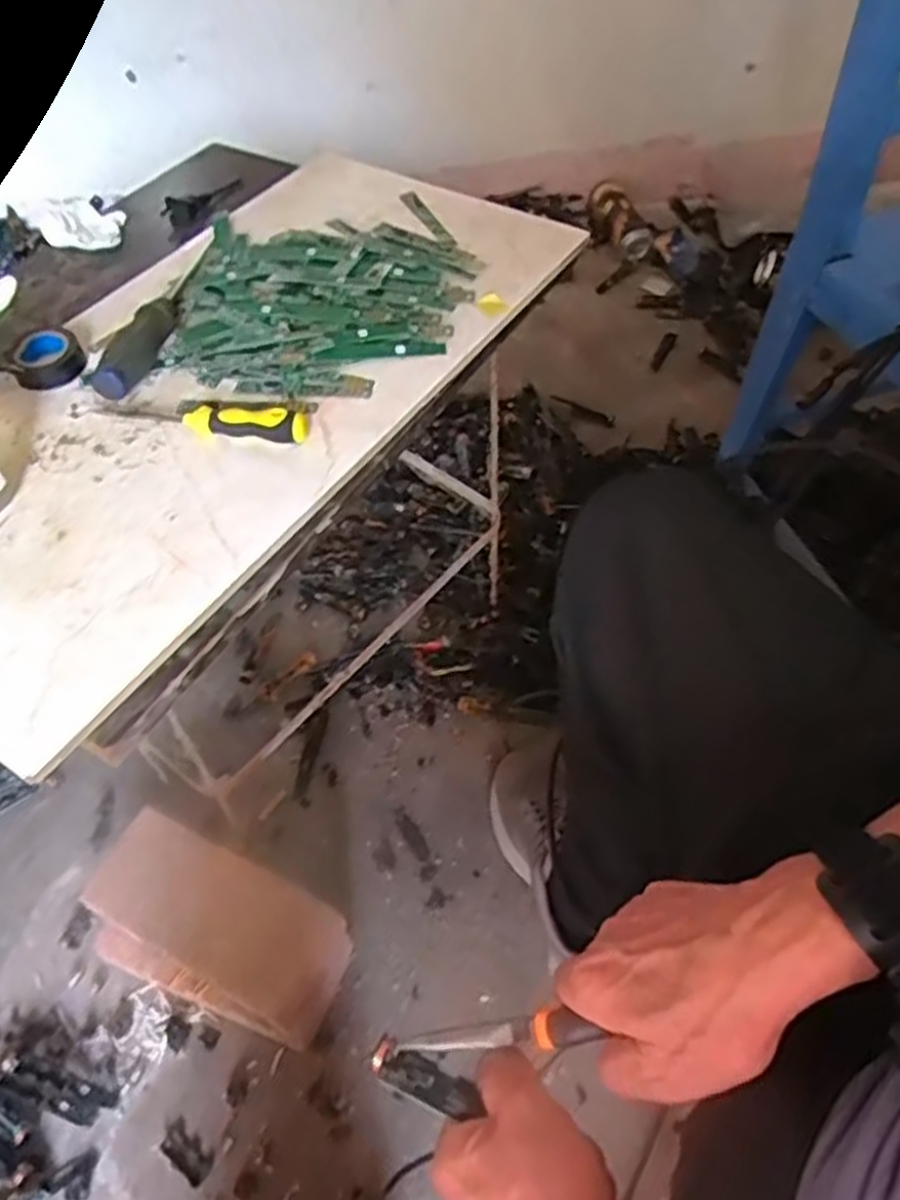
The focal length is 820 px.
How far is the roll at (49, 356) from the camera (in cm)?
62.9
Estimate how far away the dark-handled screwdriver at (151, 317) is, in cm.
65.1
